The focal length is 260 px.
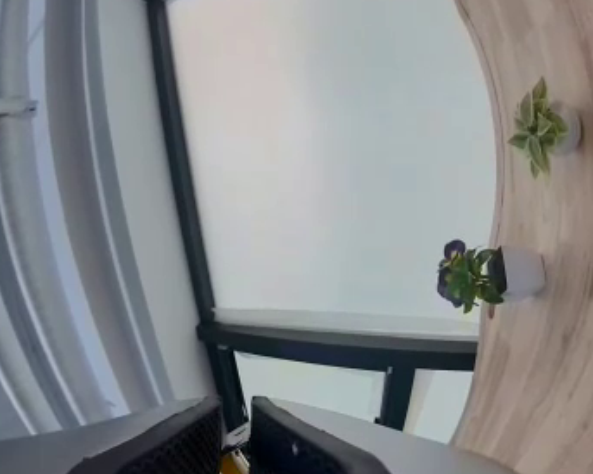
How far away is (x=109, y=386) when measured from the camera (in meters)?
0.828

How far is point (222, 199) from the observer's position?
1.084m

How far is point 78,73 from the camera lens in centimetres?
77.7

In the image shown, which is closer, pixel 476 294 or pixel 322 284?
pixel 476 294

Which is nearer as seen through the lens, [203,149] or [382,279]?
[382,279]

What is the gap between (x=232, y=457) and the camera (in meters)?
0.081

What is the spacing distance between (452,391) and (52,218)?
5.491 feet

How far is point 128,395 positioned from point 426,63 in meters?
1.803

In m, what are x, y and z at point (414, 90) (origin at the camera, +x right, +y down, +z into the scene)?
(0.395, -0.478, 0.814)

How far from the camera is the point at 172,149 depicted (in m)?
1.043

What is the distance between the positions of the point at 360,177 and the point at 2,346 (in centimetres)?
131.7

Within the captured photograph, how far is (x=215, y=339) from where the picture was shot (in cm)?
110.7

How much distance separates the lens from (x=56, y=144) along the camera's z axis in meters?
0.744

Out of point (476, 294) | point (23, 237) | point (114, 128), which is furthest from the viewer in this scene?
point (114, 128)

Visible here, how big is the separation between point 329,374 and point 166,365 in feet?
2.312

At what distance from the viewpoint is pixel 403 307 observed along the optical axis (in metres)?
0.946

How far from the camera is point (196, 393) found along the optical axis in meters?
1.074

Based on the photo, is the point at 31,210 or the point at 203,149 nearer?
the point at 31,210

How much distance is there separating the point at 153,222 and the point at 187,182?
0.250 meters

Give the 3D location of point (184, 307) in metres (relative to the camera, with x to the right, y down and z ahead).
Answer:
(-0.501, 0.313, 1.069)

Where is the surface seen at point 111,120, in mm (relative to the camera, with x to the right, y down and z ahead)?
(-637, -449, 766)

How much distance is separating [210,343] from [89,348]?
56.0 cm

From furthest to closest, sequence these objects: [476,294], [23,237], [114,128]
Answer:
[114,128] > [23,237] > [476,294]
